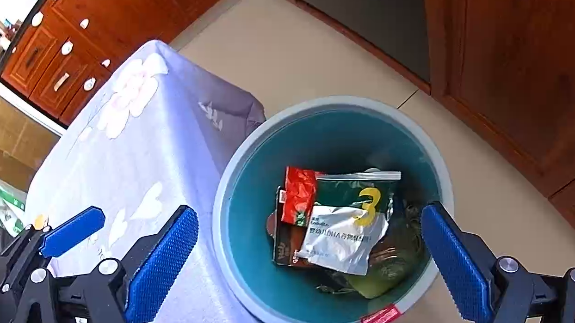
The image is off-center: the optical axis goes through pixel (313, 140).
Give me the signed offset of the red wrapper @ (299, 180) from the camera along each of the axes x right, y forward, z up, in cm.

-1.3, 35.6, -6.6

